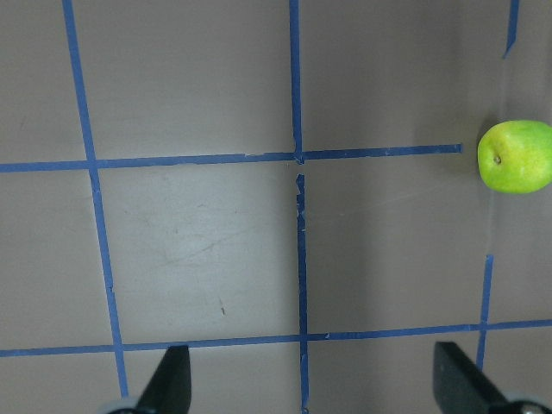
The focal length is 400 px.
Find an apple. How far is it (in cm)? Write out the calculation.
Position in the image: (514, 150)
Edge pixels: (514, 121), (514, 192)
Span in the image = 192 - 121 = 71 px
True span ≈ 7.9 cm
Depth = focal length × true span / span in the image = 400 × 7.9 / 71 = 44.5 cm
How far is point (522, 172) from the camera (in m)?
0.436
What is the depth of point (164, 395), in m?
0.114
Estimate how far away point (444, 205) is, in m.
0.501
